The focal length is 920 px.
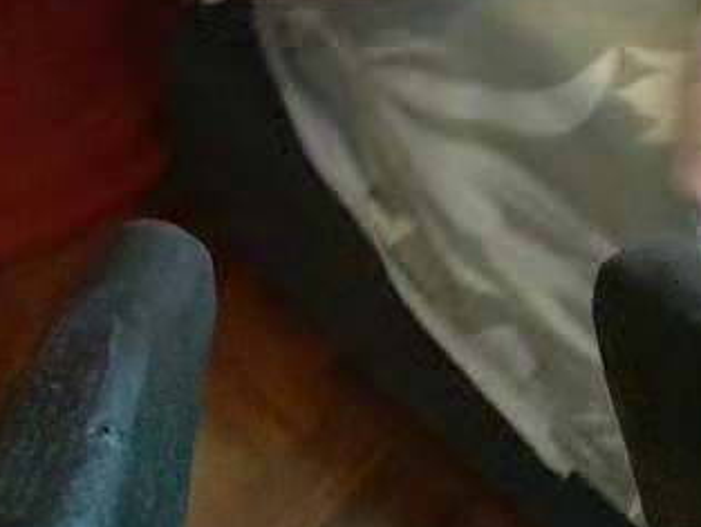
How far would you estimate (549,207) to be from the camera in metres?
0.374

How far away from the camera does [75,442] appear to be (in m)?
0.063

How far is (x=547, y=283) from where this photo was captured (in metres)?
0.406

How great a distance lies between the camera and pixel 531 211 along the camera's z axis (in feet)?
1.254

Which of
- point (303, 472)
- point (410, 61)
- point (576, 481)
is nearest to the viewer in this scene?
point (410, 61)

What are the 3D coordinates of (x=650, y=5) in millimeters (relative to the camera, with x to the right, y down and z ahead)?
(104, -90, 313)

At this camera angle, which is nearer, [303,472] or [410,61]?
[410,61]

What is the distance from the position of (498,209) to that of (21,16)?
304 millimetres

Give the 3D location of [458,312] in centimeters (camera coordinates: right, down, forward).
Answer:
(5.4, 2.4, 46.0)

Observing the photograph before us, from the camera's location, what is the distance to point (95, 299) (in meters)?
0.080

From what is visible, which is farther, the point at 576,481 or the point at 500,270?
the point at 576,481

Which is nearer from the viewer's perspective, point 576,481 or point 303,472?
point 576,481

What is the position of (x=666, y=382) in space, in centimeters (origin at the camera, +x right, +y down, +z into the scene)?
(3.0, 1.1, 8.8)

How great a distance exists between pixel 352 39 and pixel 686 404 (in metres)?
0.325

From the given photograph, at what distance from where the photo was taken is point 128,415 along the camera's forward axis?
0.217 feet

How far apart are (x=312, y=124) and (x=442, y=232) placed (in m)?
0.097

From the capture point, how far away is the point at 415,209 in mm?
432

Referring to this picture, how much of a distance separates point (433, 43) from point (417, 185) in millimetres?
77

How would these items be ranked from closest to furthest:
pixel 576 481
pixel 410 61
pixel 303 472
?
1. pixel 410 61
2. pixel 576 481
3. pixel 303 472

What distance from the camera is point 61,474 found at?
2.38 inches

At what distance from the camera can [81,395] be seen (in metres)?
0.066

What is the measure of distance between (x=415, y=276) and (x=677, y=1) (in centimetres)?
20.1

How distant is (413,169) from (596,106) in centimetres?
10.5
